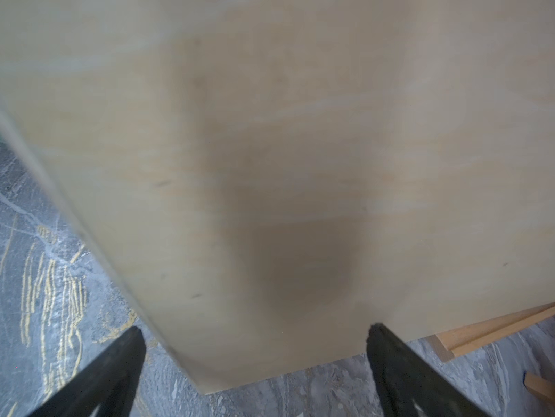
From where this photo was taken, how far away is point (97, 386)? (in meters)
I'd say 0.064 meters.

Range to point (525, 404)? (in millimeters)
Close to 317 millimeters.

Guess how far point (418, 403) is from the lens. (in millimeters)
Looks like 72 millimeters.

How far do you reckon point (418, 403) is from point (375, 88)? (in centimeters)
roughly 8.2 centimeters

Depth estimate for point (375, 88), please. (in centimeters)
Depth: 5.0 centimeters.

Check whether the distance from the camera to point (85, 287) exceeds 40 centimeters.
no

